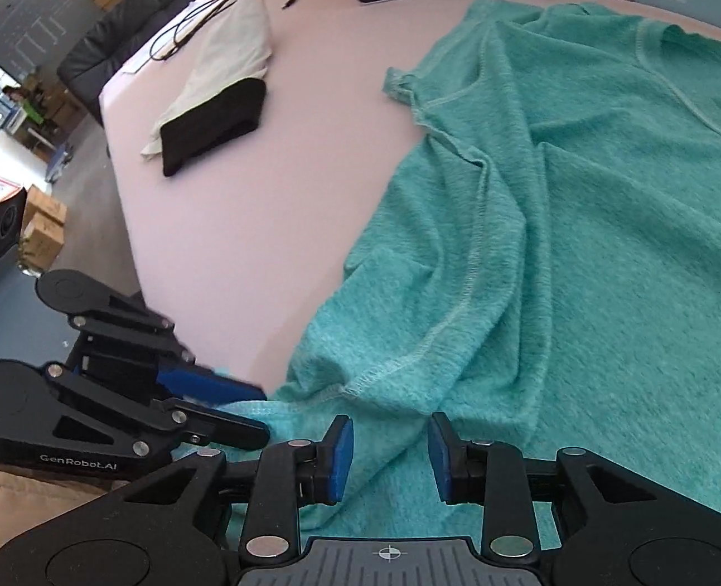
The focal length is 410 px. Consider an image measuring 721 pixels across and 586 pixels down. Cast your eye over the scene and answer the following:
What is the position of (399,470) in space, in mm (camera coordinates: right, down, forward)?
(18, 83, 184)

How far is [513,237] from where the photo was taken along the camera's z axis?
0.197 metres

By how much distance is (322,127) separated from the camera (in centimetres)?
33.0

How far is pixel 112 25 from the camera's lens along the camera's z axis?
1399 millimetres

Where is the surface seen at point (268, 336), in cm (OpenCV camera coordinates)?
(-5.8, 2.7, 25.9)

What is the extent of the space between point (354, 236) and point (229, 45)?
375 mm

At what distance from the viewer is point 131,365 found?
184 mm

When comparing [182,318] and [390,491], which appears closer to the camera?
[390,491]

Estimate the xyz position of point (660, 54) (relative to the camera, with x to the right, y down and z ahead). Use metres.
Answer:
(0.216, -0.185, 0.212)

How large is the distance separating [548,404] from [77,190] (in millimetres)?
3597

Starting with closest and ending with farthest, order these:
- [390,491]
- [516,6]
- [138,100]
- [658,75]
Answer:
[390,491]
[658,75]
[516,6]
[138,100]

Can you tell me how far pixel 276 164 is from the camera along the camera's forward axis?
334 mm

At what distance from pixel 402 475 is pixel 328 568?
143mm

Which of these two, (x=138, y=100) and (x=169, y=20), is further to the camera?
(x=169, y=20)

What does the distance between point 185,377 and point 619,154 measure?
269 millimetres

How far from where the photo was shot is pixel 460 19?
1.082ft

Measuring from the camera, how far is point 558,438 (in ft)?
0.521

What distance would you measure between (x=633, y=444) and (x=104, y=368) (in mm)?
249

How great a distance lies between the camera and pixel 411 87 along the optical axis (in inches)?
11.40

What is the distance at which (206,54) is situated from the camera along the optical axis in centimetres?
47.0

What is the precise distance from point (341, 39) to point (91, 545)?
0.472 metres

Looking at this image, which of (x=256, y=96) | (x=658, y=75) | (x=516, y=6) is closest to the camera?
(x=658, y=75)
